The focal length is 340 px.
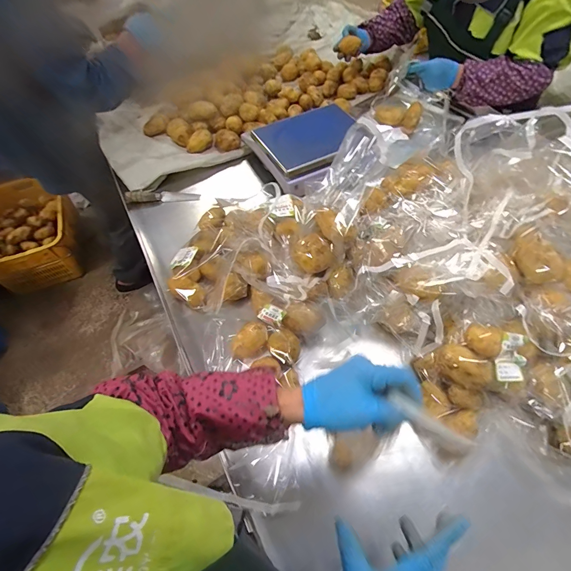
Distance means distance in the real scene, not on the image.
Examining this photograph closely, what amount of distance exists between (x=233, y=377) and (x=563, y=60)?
1191 mm

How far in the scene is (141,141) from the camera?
1009mm

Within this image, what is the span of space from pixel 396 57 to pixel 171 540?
1.524 meters

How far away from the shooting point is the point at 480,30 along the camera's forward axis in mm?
938

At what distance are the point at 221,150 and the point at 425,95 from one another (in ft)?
2.260

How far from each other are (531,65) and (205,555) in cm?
125.0

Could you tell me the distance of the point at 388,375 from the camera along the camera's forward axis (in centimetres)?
34.3

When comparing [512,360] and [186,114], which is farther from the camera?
[186,114]

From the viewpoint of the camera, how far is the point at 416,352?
0.616 m

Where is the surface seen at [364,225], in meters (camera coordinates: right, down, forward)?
(0.153, -0.115, 0.662)

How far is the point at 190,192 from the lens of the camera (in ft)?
3.236

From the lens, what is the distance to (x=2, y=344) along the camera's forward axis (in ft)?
5.083

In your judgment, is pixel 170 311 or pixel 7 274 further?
pixel 7 274

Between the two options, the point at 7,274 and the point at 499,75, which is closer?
the point at 499,75

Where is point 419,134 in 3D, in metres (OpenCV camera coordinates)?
(0.419, -0.474, 1.073)

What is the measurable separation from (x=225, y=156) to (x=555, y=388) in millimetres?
935

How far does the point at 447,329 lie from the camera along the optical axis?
62.7 cm

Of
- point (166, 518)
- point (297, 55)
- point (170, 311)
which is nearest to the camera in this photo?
point (166, 518)

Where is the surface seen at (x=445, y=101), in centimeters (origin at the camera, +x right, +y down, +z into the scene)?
(50.3, -58.0, 108.0)

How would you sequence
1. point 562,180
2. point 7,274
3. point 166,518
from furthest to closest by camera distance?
point 7,274 > point 562,180 > point 166,518

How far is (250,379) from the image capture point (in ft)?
1.264

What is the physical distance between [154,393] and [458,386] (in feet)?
1.546

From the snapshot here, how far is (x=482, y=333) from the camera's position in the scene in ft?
1.806
